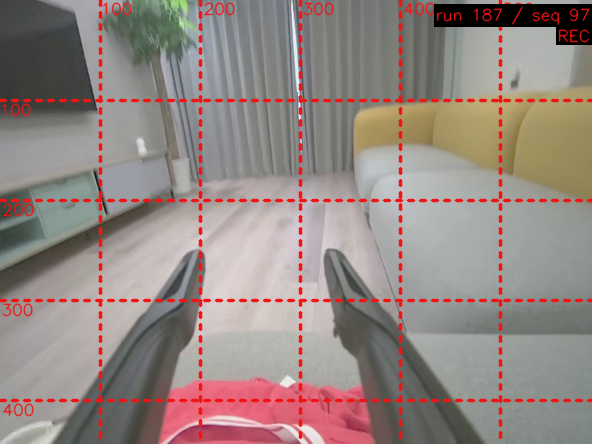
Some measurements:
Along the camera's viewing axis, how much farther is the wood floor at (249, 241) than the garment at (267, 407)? around 5.0 feet
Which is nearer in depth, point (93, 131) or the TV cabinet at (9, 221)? the TV cabinet at (9, 221)
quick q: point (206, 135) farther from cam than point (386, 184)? yes
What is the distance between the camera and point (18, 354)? around 3.0 feet
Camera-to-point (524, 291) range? around 1.8 feet
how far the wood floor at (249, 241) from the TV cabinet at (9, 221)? around 4.1 feet
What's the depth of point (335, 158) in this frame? around 12.0 feet
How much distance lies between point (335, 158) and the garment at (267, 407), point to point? around 11.6 feet
